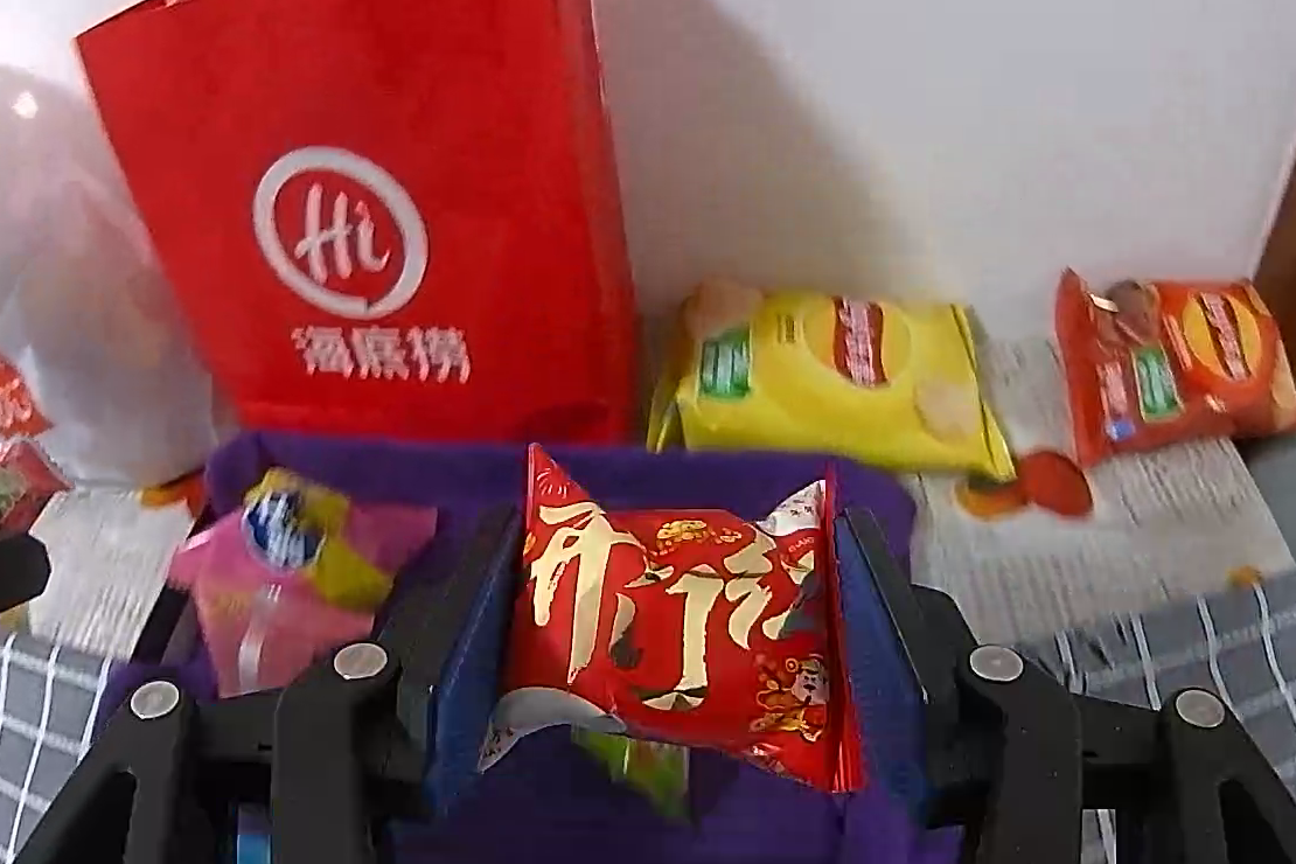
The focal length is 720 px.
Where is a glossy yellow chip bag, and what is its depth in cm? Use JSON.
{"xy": [869, 381], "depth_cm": 36.1}
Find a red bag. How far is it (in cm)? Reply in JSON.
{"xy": [362, 148], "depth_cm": 24.7}
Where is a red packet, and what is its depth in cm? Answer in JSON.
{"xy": [694, 628], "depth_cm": 9.3}
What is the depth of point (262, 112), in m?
0.236
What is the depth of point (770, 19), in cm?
32.6
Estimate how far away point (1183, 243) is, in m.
0.398
